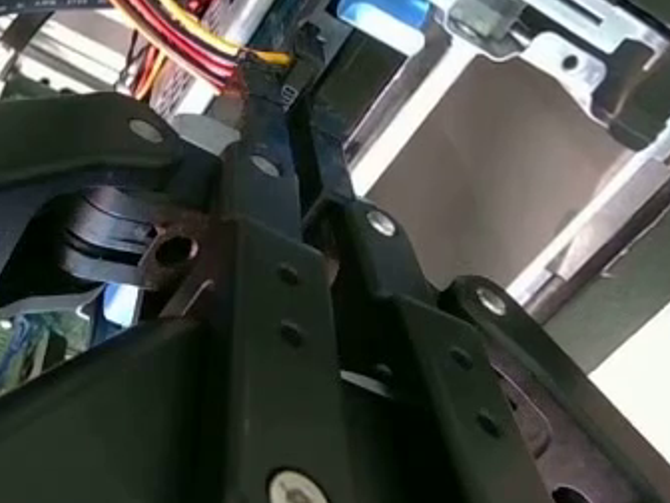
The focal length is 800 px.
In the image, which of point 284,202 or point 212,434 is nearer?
point 212,434

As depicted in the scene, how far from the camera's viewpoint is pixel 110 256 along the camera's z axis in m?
0.11

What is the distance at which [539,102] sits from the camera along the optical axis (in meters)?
0.23

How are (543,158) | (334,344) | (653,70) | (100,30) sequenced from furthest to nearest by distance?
(100,30) → (543,158) → (653,70) → (334,344)

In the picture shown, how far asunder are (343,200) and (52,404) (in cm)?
7.0

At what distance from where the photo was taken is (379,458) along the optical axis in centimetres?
8.6

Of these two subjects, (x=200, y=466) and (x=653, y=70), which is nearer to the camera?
(x=200, y=466)

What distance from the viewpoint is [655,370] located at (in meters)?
0.43

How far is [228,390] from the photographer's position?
7.4 cm

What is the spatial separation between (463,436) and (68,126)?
2.38 inches

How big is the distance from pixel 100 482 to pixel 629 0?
12.1 cm

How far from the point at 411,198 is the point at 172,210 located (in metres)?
0.18

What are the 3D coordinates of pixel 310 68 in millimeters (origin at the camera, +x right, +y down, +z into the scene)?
(-5, -35, 153)

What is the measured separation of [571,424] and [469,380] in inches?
0.84

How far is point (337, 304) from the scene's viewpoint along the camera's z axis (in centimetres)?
11.7

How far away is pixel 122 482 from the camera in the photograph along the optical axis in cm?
6.7

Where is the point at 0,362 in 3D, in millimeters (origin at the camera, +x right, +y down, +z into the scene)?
(-160, 54, 368)

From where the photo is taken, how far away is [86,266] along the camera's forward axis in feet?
0.36

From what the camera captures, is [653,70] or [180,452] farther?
[653,70]

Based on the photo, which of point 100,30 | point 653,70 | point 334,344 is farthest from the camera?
point 100,30

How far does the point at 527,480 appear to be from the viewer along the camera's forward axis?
8.4 centimetres

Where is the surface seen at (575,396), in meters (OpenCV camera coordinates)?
(0.031, 0.018, 0.110)
